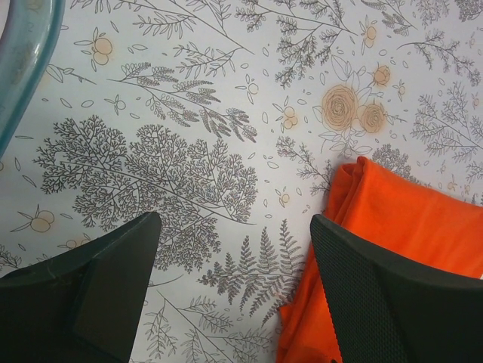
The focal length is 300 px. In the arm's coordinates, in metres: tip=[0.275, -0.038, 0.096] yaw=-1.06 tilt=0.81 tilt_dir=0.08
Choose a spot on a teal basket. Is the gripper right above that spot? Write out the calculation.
Teal basket: at (29, 38)
Spot straight below the gripper: (190, 192)
Offset right in the image ≈ -0.094 m
Offset up in the image ≈ 0.098 m
Image right, in the arm's axes = (cos(yaw), sin(yaw)) = (cos(-1.06), sin(-1.06)) = (0.489, -0.872)
Image up, in the arm's axes = (-sin(yaw), cos(yaw)) = (0.872, 0.489)
Move = offset right · image right + offset up · image up = -0.094 · (0.489, -0.872) + 0.098 · (0.872, 0.489) = (0.039, 0.130) m
Target = tip + move = (0.275, -0.038) + (0.039, 0.130) = (0.314, 0.092) m
Distance to move = √(0.039² + 0.130²) = 0.136 m
Lined up (within 0.02 m)? 0.136 ≥ 0.02, so no
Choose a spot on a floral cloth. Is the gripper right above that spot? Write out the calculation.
Floral cloth: at (212, 113)
Spot straight below the gripper: (190, 192)
Offset right in the image ≈ 0.017 m
Offset up in the image ≈ 0.058 m
Image right, in the arm's axes = (cos(yaw), sin(yaw)) = (cos(-1.06), sin(-1.06)) = (0.489, -0.872)
Image up, in the arm's axes = (-sin(yaw), cos(yaw)) = (0.872, 0.489)
Move = offset right · image right + offset up · image up = 0.017 · (0.489, -0.872) + 0.058 · (0.872, 0.489) = (0.059, 0.014) m
Target = tip + move = (0.275, -0.038) + (0.059, 0.014) = (0.334, -0.024) m
Distance to move = √(0.059² + 0.014²) = 0.061 m
Lined up (within 0.02 m)? 0.061 ≥ 0.02, so no
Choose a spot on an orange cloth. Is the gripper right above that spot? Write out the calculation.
Orange cloth: at (433, 228)
Spot straight below the gripper: (190, 192)
Offset right in the image ≈ 0.240 m
Offset up in the image ≈ -0.048 m
Image right, in the arm's axes = (cos(yaw), sin(yaw)) = (cos(-1.06), sin(-1.06)) = (0.489, -0.872)
Image up, in the arm's axes = (-sin(yaw), cos(yaw)) = (0.872, 0.489)
Move = offset right · image right + offset up · image up = 0.240 · (0.489, -0.872) + (-0.048) · (0.872, 0.489) = (0.076, -0.233) m
Target = tip + move = (0.275, -0.038) + (0.076, -0.233) = (0.351, -0.271) m
Distance to move = √(0.076² + (-0.233)²) = 0.245 m
Lined up (within 0.02 m)? 0.245 ≥ 0.02, so no
